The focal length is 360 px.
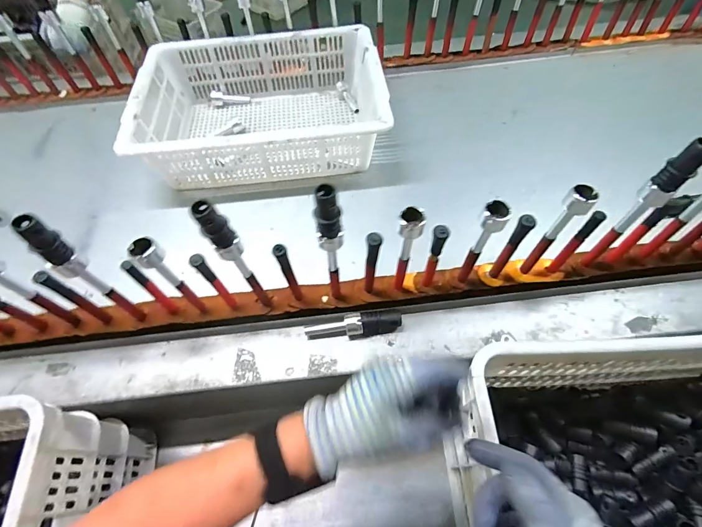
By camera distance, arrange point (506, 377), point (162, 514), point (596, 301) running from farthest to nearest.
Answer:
point (596, 301), point (506, 377), point (162, 514)

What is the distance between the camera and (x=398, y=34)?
0.920m

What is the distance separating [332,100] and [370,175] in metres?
0.265

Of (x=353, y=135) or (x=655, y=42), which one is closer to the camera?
(x=353, y=135)

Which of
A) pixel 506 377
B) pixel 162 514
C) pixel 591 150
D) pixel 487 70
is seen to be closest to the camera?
pixel 162 514

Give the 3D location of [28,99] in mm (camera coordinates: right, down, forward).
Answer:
(-834, -424, 930)

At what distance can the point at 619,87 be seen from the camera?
0.902 meters

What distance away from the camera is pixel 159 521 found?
0.286 m

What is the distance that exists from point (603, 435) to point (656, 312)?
0.730ft

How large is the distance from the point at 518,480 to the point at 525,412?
39.4 cm

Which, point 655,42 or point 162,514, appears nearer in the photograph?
point 162,514

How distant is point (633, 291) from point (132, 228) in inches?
37.62

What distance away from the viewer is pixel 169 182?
2.509 feet

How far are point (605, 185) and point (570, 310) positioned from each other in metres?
0.276

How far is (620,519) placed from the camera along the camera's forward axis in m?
0.554

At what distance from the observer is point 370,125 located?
2.176 feet

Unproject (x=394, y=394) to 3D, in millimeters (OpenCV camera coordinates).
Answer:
(36, 108, 298)

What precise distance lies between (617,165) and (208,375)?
86.2 centimetres

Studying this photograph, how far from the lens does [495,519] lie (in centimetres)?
27.2

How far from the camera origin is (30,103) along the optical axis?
2.998 feet

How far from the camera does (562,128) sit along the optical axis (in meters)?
0.823

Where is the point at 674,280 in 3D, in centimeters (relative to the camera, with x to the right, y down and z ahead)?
(56.2, 3.0, 62.5)

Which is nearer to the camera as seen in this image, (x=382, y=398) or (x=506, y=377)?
(x=382, y=398)
